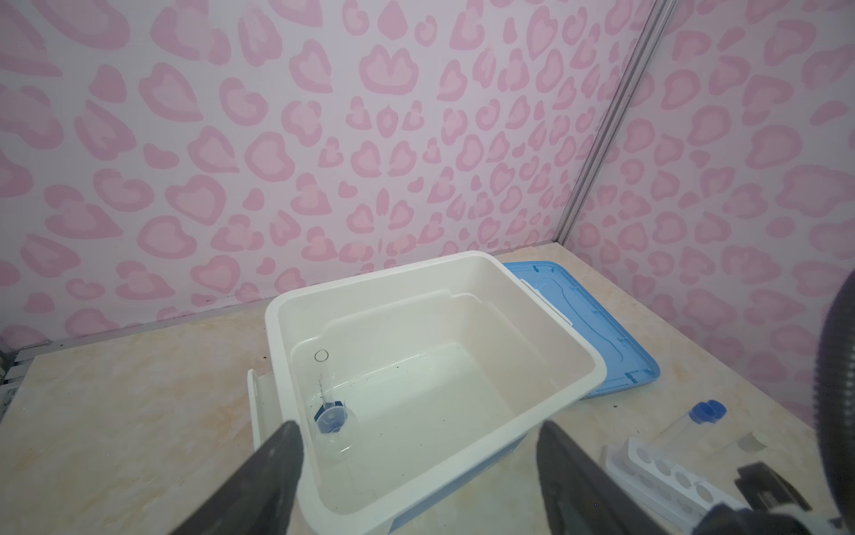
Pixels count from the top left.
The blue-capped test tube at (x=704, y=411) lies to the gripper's right.
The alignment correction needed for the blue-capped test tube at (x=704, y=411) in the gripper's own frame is 12.1 inches right and 7.1 inches down.
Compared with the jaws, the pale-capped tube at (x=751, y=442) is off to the right.
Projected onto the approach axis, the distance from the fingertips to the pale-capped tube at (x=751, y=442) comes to 5.1 inches.
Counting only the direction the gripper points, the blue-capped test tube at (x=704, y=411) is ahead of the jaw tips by 6.0 inches.
